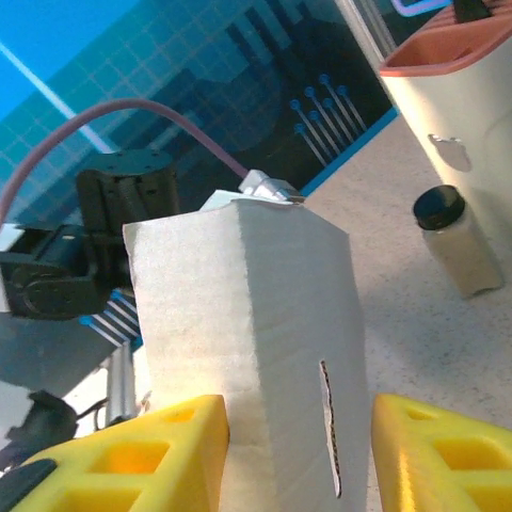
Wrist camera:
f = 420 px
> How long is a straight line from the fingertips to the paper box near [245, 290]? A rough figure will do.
I estimate 3 cm.
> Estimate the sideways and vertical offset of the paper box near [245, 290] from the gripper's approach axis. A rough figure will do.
Move the gripper 1 cm to the left and 2 cm up.
